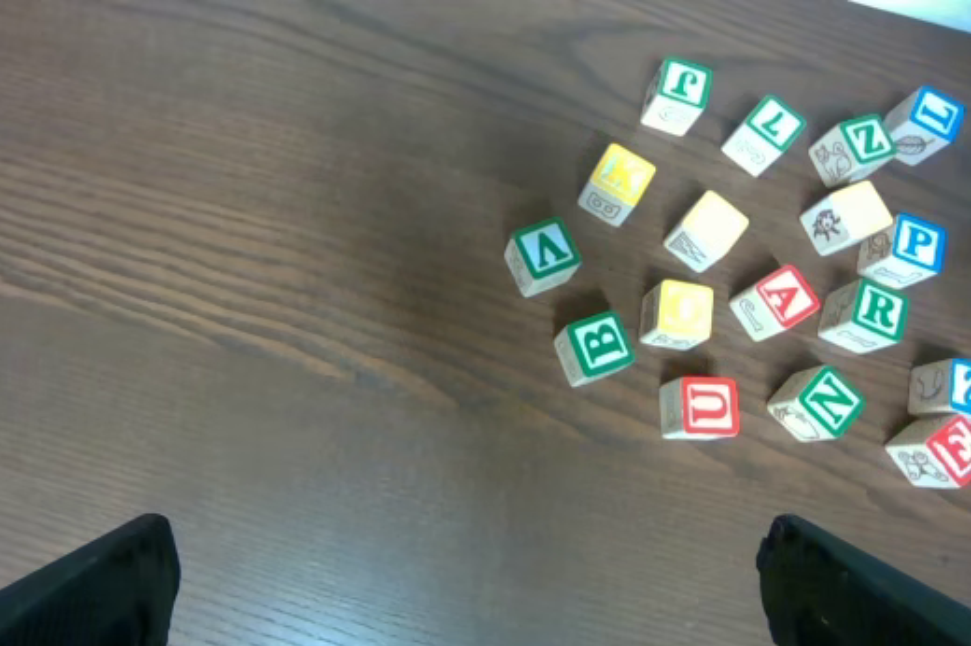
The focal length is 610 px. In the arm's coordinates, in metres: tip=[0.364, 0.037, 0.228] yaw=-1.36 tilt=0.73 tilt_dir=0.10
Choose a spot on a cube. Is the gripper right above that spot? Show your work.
Cube: pixel (764, 137)
Going straight down, the gripper lands at: (417, 519)
Gap right in the picture ≈ 0.201 m
Gap up in the picture ≈ 0.221 m
Picture right, in the arm's axes = (cos(yaw), sin(yaw)) = (cos(-1.36), sin(-1.36)) = (0.209, -0.978)
Picture up, in the arm's axes = (-sin(yaw), cos(yaw)) = (0.978, 0.209)
Move = gap right × picture right + gap up × picture up = 0.201 × (0.209, -0.978) + 0.221 × (0.978, 0.209) = (0.258, -0.150) m
Target = tip + move = (0.364, 0.037) + (0.258, -0.150) = (0.622, -0.113) m
Distance to move = √(0.258² + (-0.150)²) = 0.298 m
Lined up (within 0.02 m)? 0.298 ≥ 0.02, so no
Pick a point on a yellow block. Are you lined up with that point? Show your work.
Yellow block: pixel (622, 174)
Going straight down, the gripper lands at: (417, 519)
Gap right in the picture ≈ 0.111 m
Gap up in the picture ≈ 0.190 m
Picture right, in the arm's axes = (cos(yaw), sin(yaw)) = (cos(-1.36), sin(-1.36)) = (0.209, -0.978)
Picture up, in the arm's axes = (-sin(yaw), cos(yaw)) = (0.978, 0.209)
Move = gap right × picture right + gap up × picture up = 0.111 × (0.209, -0.978) + 0.190 × (0.978, 0.209) = (0.209, -0.069) m
Target = tip + move = (0.364, 0.037) + (0.209, -0.069) = (0.573, -0.032) m
Distance to move = √(0.209² + (-0.069)²) = 0.220 m
Lined up (within 0.02 m)? 0.220 ≥ 0.02, so no
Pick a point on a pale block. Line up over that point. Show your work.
Pale block: pixel (846, 217)
Going straight down, the gripper lands at: (417, 519)
Gap right in the picture ≈ 0.245 m
Gap up in the picture ≈ 0.170 m
Picture right, in the arm's axes = (cos(yaw), sin(yaw)) = (cos(-1.36), sin(-1.36)) = (0.209, -0.978)
Picture up, in the arm's axes = (-sin(yaw), cos(yaw)) = (0.978, 0.209)
Move = gap right × picture right + gap up × picture up = 0.245 × (0.209, -0.978) + 0.170 × (0.978, 0.209) = (0.217, -0.204) m
Target = tip + move = (0.364, 0.037) + (0.217, -0.204) = (0.581, -0.167) m
Distance to move = √(0.217² + (-0.204)²) = 0.298 m
Lined up to begin with (within 0.02 m)? 0.298 ≥ 0.02, so no
